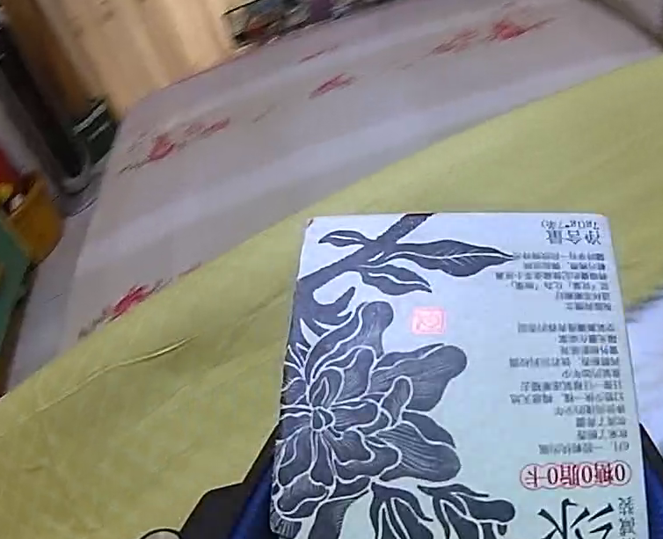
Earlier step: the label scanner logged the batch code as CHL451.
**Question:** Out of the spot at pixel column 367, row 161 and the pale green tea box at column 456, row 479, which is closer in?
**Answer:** the pale green tea box at column 456, row 479

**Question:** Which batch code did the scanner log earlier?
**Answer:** Batch code CHL451

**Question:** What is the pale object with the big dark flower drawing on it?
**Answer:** It is a box of packaged goods with Chinese writing on it.

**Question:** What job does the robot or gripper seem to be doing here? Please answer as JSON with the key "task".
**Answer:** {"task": "holding or moving a flower-printed box"}

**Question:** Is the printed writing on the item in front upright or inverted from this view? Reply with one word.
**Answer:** Inverted

